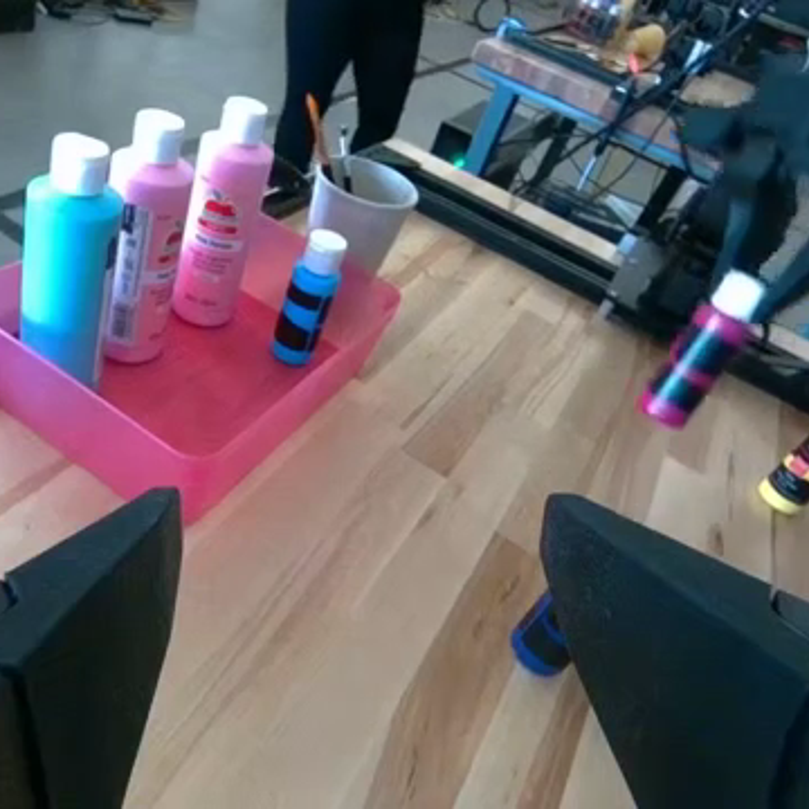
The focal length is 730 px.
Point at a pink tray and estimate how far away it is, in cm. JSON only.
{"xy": [194, 414], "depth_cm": 48.2}
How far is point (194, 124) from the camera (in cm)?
306.6
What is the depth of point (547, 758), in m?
0.363
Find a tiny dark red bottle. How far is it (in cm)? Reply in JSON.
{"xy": [708, 344], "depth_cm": 43.6}
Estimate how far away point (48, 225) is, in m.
0.369
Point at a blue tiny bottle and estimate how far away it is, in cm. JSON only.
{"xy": [75, 210], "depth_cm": 36.5}
